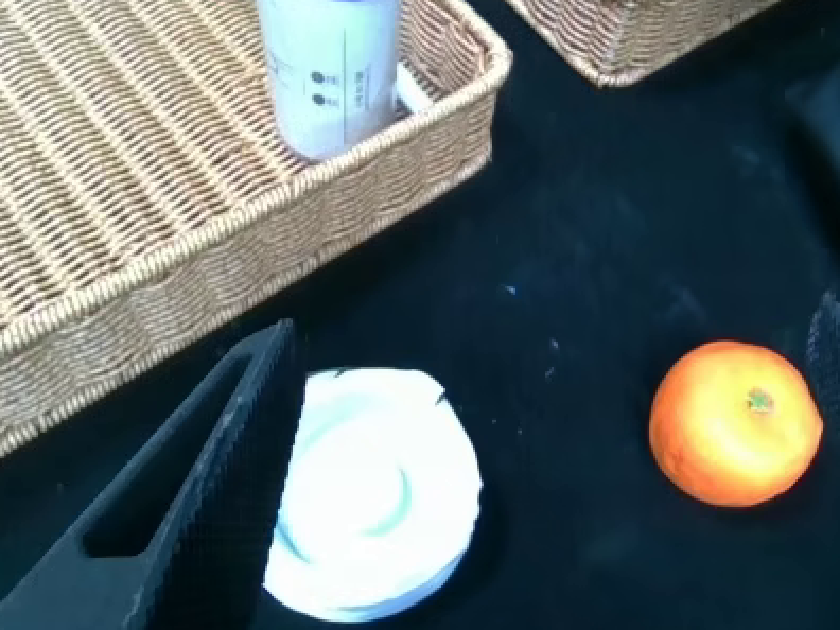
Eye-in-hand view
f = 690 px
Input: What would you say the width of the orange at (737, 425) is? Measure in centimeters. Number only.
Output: 7.0
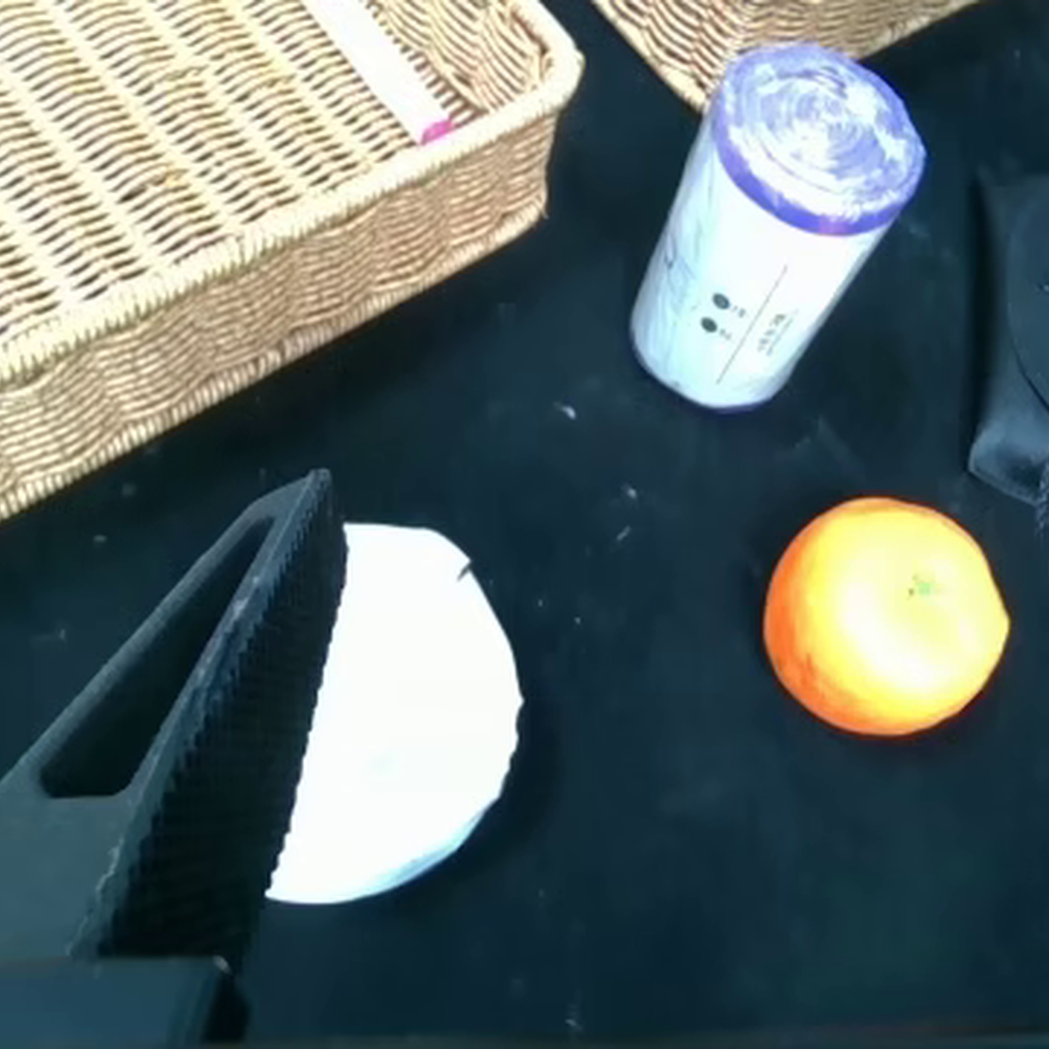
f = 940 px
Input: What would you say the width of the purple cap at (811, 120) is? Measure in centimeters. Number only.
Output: 6.1
